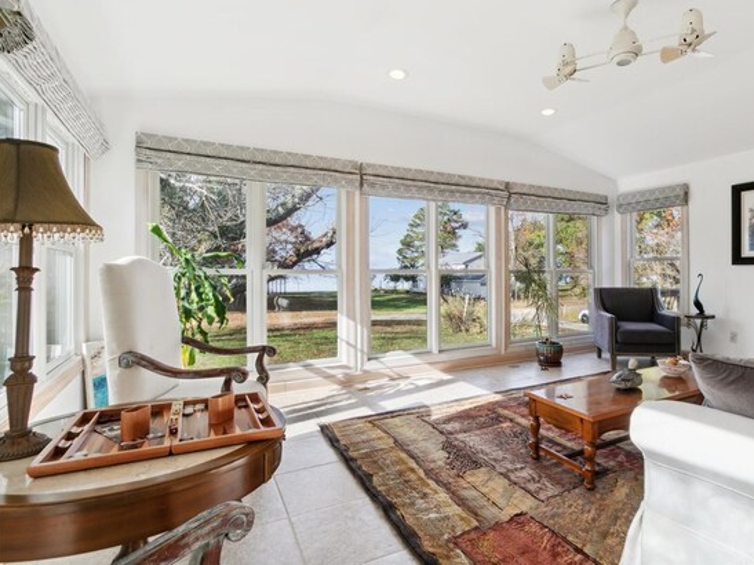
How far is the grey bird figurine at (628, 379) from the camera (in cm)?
251.4
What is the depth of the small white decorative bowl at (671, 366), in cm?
291.3
